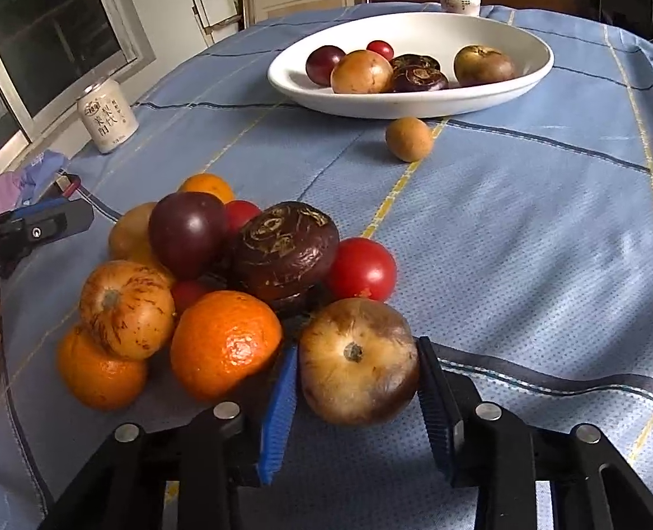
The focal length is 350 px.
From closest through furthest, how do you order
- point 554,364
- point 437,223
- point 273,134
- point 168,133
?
point 554,364, point 437,223, point 273,134, point 168,133

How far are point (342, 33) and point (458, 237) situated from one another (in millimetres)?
312

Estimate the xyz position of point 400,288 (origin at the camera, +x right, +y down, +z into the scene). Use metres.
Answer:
(0.032, 0.010, 0.149)

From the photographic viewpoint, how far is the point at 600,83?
0.222 meters

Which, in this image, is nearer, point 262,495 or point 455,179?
point 262,495

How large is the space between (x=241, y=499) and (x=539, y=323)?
0.444 ft

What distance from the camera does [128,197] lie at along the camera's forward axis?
27.1 centimetres

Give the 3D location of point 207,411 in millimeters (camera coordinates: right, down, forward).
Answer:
(-30, 36, 77)

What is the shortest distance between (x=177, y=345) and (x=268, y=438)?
0.174ft

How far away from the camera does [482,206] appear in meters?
0.166

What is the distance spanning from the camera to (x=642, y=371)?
0.085 metres

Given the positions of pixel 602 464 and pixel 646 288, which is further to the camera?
pixel 646 288

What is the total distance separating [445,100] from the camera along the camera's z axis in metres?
0.179

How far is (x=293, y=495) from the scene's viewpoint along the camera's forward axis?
0.102 m

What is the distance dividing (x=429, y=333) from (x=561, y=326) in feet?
0.186

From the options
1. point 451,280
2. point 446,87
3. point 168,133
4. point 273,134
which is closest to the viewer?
point 451,280

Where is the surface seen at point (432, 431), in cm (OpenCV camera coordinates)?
(2.8, 4.6, 8.3)

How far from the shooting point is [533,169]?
173mm

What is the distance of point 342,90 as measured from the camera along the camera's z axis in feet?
0.711

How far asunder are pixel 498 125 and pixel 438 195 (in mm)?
88

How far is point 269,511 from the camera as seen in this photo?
0.323 ft

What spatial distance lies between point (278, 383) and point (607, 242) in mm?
165
